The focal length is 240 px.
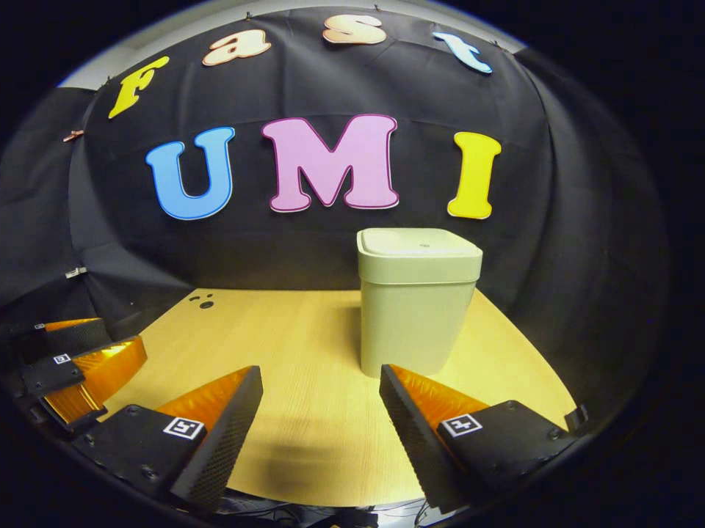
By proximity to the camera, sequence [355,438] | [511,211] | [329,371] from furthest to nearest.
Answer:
[511,211], [329,371], [355,438]

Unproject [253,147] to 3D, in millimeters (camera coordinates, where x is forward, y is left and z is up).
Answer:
(527, 252, 362)

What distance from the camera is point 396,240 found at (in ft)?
1.30

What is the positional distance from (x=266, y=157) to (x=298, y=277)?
0.44 metres

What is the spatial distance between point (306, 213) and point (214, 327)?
0.47 metres

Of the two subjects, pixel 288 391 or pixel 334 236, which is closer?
pixel 288 391

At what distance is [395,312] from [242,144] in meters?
0.60

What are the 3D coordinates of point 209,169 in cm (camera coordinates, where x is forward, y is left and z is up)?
(53.3, 39.2, 31.3)

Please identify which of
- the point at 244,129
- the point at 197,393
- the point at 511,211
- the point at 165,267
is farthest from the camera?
the point at 165,267

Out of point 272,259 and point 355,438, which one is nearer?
point 355,438

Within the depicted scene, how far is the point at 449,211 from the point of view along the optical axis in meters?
0.64

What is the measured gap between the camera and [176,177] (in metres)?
0.52

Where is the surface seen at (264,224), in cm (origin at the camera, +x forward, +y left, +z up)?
(65.4, 25.4, 13.3)

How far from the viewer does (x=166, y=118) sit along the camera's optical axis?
41.5 cm

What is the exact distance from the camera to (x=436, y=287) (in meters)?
0.34

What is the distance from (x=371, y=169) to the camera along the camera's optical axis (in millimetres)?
577

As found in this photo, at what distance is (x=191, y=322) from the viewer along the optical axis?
0.61 meters

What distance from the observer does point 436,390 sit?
0.347 feet

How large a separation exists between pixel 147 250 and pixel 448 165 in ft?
3.54

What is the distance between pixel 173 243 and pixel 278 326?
0.51 metres

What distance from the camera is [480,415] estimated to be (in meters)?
0.07

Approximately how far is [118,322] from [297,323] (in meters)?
0.85

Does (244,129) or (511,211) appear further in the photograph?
(511,211)
